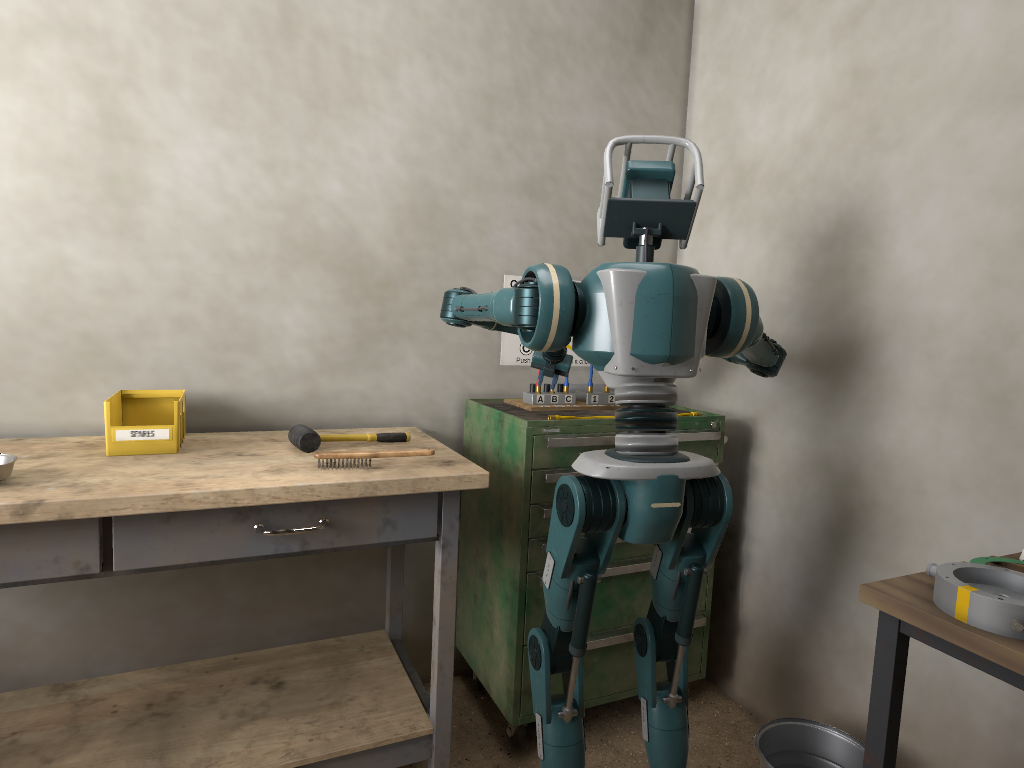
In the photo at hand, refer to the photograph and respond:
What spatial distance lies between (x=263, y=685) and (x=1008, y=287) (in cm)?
202.1

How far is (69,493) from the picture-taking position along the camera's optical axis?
3.637ft

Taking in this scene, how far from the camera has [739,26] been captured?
205.5 centimetres

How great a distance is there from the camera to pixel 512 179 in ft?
6.66

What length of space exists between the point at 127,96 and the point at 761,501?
2.12 meters

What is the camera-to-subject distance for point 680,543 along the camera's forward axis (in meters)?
1.30

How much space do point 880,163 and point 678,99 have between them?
87.8cm

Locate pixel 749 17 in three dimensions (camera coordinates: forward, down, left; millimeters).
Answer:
(2015, -1194, -774)

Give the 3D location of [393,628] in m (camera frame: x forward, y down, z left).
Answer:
(1.913, 0.756, 0.367)

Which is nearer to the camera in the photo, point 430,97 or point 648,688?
point 648,688

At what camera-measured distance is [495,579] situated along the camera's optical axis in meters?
1.79

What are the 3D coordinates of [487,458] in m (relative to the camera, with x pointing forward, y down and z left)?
(1.843, 0.222, 0.073)

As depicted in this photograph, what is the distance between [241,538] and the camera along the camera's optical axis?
125.5cm

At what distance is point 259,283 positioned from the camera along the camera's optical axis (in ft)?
5.72

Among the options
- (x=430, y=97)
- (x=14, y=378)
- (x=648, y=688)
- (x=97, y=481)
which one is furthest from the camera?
(x=430, y=97)

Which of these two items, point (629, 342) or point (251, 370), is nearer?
point (629, 342)

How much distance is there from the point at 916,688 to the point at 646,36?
2.15m

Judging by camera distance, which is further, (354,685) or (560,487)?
(354,685)

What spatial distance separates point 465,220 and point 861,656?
1.69m

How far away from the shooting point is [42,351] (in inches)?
61.16

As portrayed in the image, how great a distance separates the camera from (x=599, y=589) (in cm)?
175.8

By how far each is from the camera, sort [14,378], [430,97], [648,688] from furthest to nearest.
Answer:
[430,97]
[14,378]
[648,688]

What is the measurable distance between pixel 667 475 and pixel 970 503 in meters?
0.78
